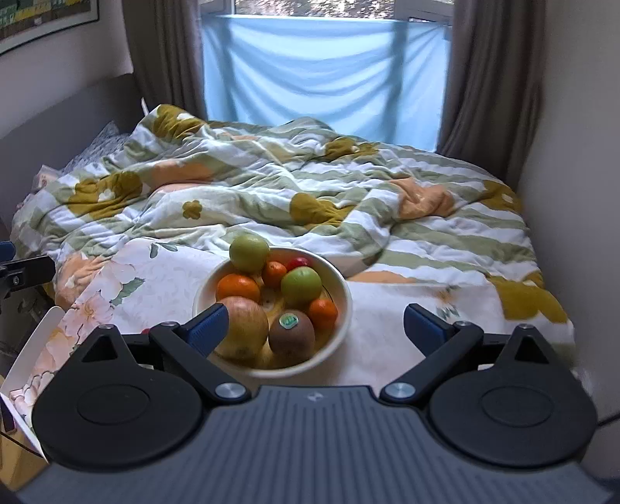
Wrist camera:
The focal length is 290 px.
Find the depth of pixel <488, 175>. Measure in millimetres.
Depth: 1037 millimetres.
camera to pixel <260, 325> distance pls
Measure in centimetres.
Somewhere near 28.0 centimetres.
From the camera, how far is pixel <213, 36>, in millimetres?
1211 millimetres.
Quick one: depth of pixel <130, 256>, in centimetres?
Approximately 42.9 centimetres.
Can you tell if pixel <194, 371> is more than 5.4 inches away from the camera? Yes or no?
no
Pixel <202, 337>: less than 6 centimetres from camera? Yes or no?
no
